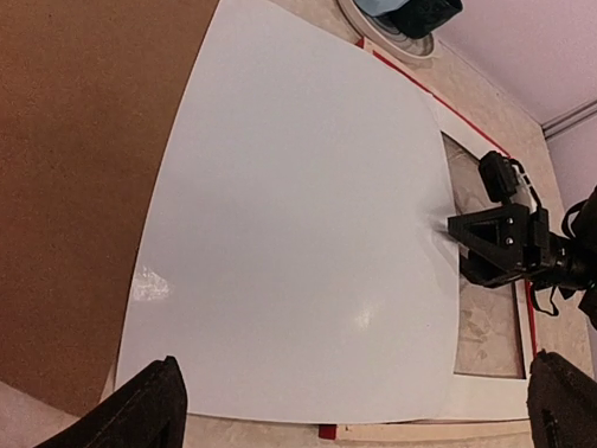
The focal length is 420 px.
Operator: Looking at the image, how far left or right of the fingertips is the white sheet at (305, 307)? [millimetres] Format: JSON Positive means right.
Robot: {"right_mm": -35}
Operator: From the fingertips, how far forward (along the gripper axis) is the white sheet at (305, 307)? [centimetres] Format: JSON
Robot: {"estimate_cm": 17.5}
